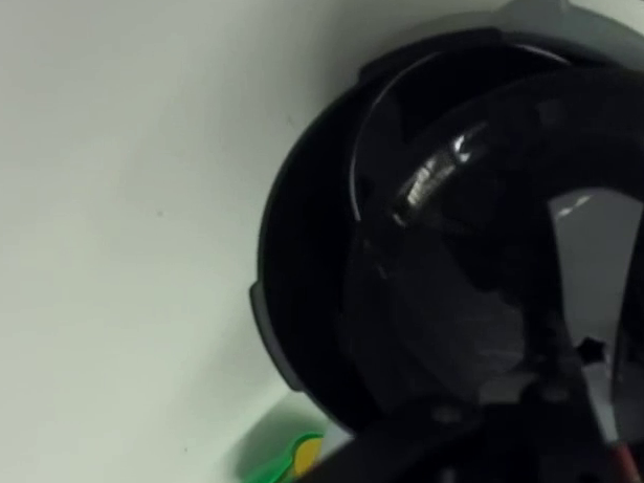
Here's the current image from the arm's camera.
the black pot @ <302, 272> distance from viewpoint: 19.7 centimetres
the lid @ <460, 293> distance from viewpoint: 17.1 centimetres
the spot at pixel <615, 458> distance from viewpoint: 9.7 centimetres
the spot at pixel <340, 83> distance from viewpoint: 24.8 centimetres
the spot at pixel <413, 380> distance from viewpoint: 18.2 centimetres
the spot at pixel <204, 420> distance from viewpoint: 32.9 centimetres
